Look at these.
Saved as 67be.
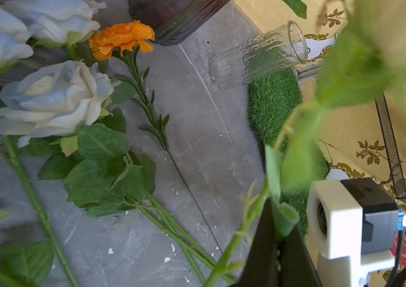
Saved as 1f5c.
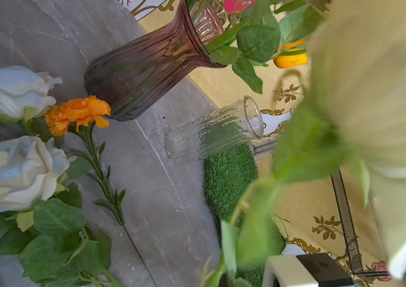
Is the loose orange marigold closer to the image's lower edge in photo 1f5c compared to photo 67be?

yes

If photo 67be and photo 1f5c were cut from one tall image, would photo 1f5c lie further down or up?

up

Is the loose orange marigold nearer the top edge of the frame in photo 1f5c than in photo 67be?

no

